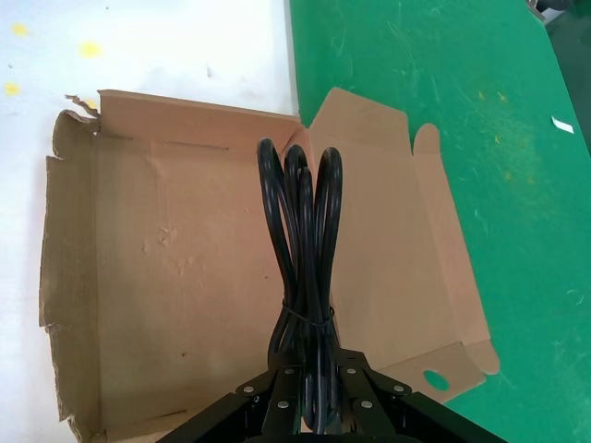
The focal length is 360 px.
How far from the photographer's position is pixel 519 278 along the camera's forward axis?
48.1cm

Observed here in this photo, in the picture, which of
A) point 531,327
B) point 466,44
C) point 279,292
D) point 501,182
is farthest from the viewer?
point 466,44

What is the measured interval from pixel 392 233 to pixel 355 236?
0.200ft

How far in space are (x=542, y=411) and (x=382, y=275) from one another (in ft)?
0.898

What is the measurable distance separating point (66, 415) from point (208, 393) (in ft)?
0.338

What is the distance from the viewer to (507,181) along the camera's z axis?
540 millimetres

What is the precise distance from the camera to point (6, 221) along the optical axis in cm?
26.9

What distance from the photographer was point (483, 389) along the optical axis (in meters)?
0.396

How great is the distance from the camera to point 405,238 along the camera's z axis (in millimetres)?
401

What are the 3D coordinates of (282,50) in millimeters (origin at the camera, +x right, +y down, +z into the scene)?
(-19, -211, 439)

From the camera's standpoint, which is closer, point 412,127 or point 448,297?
point 448,297

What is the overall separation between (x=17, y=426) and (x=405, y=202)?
0.396 meters

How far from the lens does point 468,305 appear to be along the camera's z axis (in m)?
0.423

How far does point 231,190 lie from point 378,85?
262 mm

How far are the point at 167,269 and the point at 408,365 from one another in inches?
9.27

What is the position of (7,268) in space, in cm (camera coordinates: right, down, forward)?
(-21.1, 3.3, 26.1)

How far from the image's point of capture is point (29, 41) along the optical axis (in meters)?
0.314

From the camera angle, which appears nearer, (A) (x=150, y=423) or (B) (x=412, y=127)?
(A) (x=150, y=423)

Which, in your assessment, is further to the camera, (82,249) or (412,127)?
(412,127)

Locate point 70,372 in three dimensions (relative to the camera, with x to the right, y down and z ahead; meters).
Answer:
(-0.144, 0.095, 0.228)

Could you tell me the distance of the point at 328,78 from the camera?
443 mm

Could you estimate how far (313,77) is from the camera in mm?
435

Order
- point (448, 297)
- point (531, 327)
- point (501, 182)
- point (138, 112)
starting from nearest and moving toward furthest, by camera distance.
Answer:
1. point (138, 112)
2. point (448, 297)
3. point (531, 327)
4. point (501, 182)
